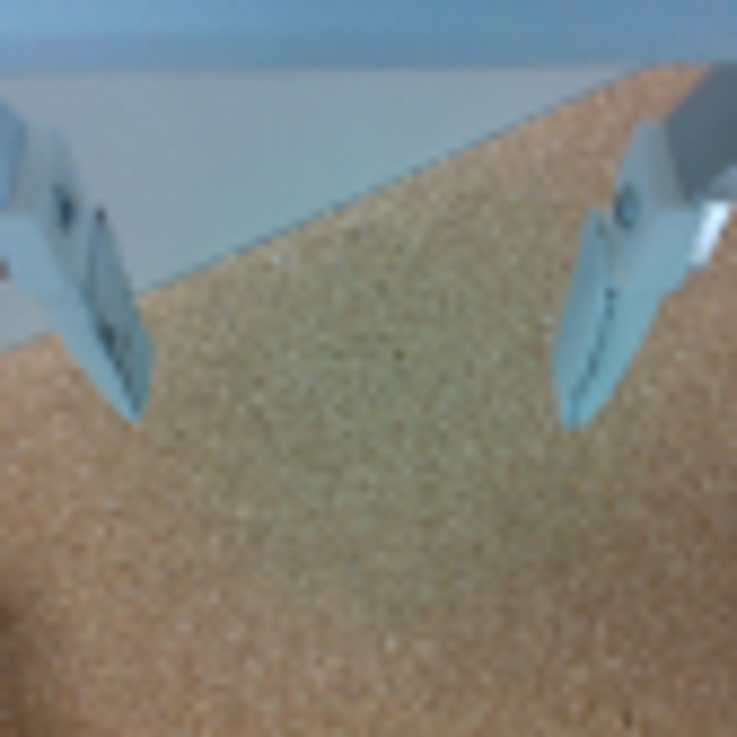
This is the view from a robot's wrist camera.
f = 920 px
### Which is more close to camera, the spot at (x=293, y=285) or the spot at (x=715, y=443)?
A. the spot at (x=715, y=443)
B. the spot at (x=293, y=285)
A

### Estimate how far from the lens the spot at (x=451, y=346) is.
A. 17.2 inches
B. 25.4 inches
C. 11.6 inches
A

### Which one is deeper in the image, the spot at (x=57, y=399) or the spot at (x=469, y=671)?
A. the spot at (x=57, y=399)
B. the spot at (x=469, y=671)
A

